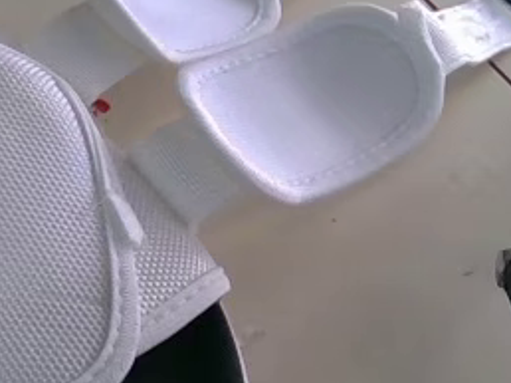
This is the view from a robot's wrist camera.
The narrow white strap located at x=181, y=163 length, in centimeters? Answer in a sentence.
In real life, the narrow white strap located at x=181, y=163 is about 2.6 cm long.
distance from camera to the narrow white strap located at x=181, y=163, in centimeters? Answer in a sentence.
The narrow white strap located at x=181, y=163 appears at a camera distance of 19.0 cm.
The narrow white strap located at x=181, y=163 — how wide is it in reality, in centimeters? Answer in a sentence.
The real-world width of the narrow white strap located at x=181, y=163 is close to 1.7 cm.
